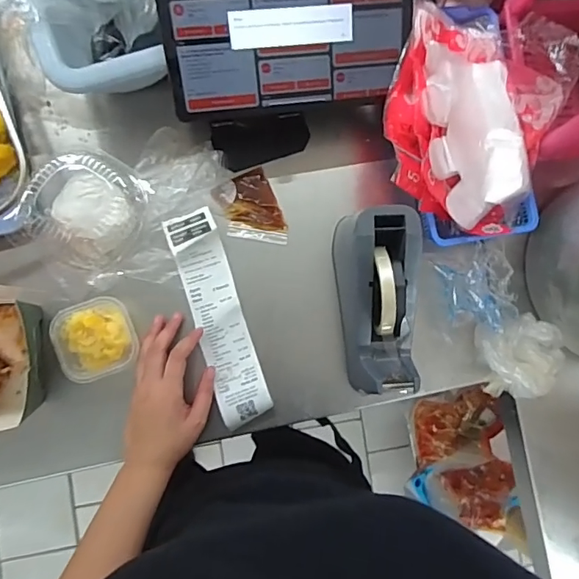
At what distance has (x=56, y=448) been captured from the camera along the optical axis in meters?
1.09

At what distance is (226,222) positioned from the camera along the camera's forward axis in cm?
57.0

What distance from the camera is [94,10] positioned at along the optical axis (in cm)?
54.1

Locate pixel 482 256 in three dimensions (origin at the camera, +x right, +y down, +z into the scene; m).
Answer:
(0.213, -0.036, 0.531)

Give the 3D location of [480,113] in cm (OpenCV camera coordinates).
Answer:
(21.4, -19.8, 53.7)

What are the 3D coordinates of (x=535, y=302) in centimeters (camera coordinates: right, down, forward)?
(30.0, 1.6, 58.6)

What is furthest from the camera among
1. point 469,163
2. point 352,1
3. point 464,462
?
point 464,462

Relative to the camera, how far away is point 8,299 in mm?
535

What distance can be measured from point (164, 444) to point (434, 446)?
0.86 metres

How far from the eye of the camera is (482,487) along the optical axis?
3.926 feet

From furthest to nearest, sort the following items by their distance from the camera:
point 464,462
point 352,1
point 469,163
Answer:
point 464,462 → point 469,163 → point 352,1

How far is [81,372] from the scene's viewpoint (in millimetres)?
515

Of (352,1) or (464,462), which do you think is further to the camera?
(464,462)

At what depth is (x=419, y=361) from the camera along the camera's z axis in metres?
0.57

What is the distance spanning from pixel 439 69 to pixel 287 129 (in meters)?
0.18

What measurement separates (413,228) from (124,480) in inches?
15.26

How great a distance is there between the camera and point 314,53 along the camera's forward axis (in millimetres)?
492

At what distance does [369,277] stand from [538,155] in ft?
0.78

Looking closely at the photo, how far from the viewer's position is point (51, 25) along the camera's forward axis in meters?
0.48

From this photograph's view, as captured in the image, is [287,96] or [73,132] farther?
[73,132]

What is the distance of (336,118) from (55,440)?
3.042 feet

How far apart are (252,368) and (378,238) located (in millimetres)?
206

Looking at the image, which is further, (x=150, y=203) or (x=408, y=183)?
(x=150, y=203)
